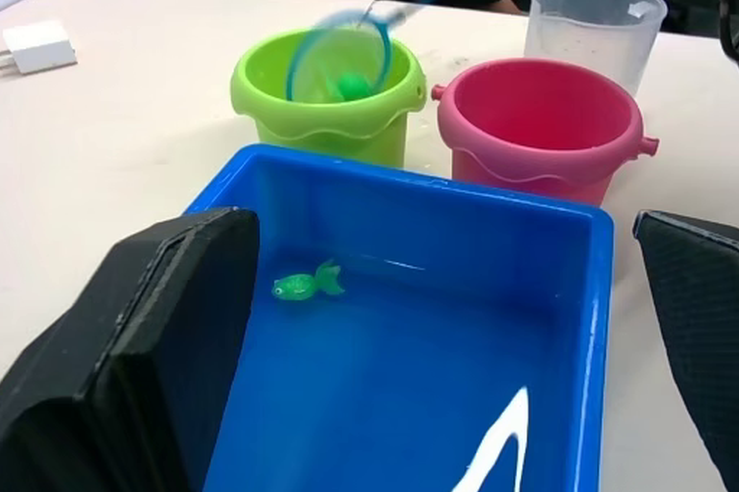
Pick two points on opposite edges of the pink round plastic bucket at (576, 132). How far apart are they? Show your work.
Physical size ≈ 11.1 cm
Opposite edges: (439, 108), (655, 147)
Size in the image = sqrt((655 - 439)^2 + (147 - 108)^2) = 219 px
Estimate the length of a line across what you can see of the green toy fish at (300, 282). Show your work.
Physical size ≈ 3.3 cm
Opposite edges: (274, 286), (337, 277)
Size in the image = sqrt((337 - 274)^2 + (286 - 277)^2) = 64 px
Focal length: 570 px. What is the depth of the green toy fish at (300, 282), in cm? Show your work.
Distance = focal length * physical size / size in the image = 570 * 3.3 / 64 = 29.4 cm
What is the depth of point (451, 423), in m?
0.24
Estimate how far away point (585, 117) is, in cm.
33.7
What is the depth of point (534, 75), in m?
0.34
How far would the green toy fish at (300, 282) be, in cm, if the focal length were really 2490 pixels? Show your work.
Distance = focal length * physical size / size in the image = 2490 * 3.3 / 64 = 128.4 cm
